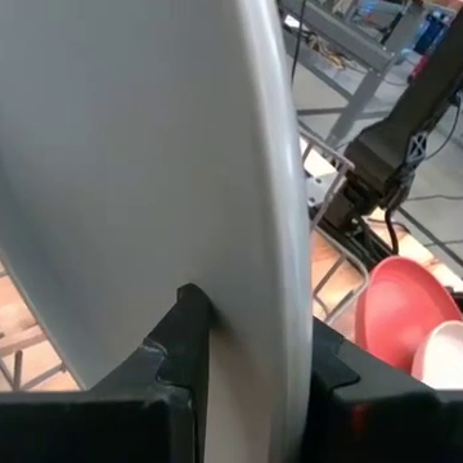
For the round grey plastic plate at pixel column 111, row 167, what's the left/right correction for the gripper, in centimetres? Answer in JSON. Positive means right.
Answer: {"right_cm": -3.4}
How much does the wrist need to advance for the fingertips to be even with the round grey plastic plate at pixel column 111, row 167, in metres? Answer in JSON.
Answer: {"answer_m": 0.024}
